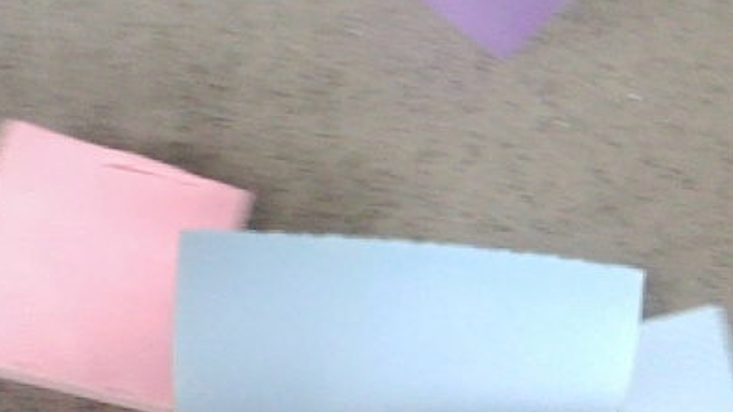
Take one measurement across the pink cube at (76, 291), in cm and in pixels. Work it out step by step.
Physical span: about 6.1 cm
Edges: (45, 385), (123, 152)
Span in the image = sqrt((123 - 45)^2 + (385 - 152)^2) = 246 px
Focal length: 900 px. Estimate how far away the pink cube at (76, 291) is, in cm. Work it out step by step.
Distance from the camera = focal length * physical span / span in the image = 900 * 6.1 / 246 = 22.3 cm
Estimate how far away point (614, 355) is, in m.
0.111
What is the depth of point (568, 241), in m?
0.334
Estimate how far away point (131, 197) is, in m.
0.229
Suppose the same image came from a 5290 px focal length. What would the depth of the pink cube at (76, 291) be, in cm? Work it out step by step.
Distance from the camera = focal length * physical span / span in the image = 5290 * 6.1 / 246 = 131.2 cm
